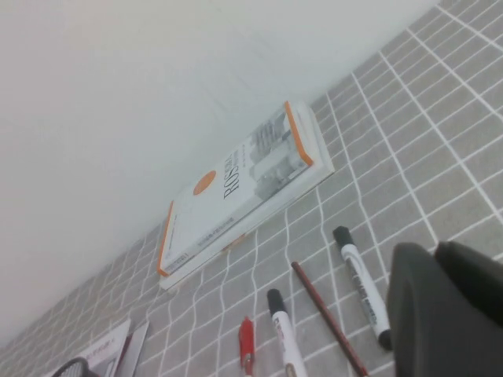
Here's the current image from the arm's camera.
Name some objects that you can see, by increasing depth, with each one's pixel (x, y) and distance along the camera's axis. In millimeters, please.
red pen: [246, 331], 461 mm
white book: [287, 155], 593 mm
white book: [103, 356], 607 mm

